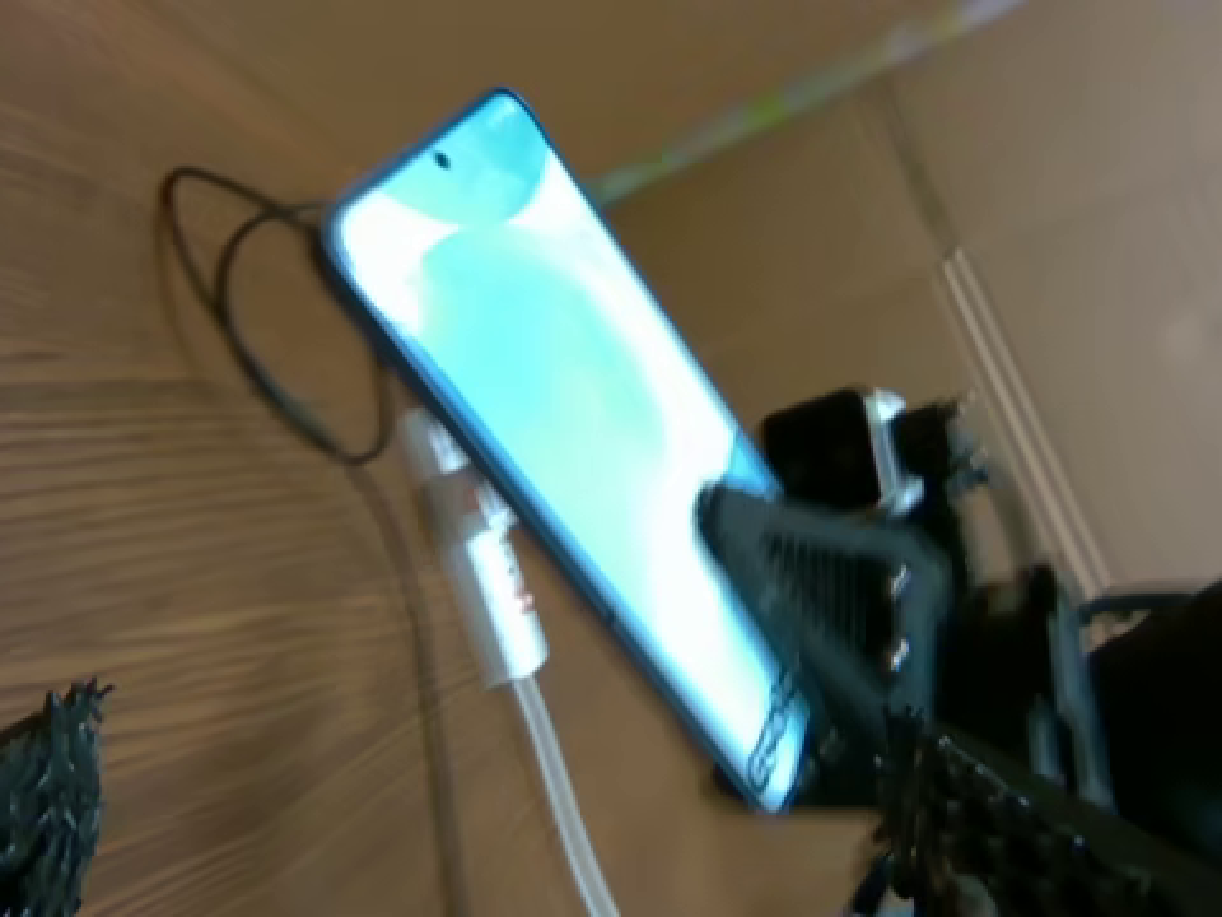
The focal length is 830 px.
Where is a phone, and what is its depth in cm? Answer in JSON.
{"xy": [512, 317], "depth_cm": 16.3}
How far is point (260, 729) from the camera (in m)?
0.37
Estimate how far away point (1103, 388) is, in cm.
80.6
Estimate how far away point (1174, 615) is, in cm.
24.2
